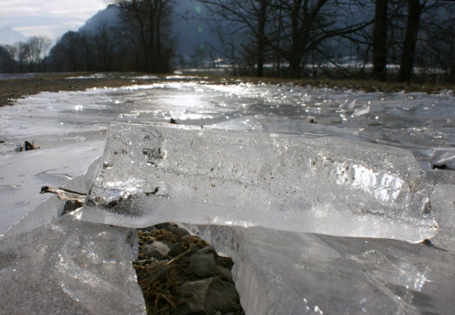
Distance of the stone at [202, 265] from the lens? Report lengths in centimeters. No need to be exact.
63 centimeters.
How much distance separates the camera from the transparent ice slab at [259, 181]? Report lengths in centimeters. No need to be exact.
64 centimeters.
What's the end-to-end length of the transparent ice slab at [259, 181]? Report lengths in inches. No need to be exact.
16 inches.
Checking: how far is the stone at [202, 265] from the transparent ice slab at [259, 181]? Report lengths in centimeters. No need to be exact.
12 centimeters.
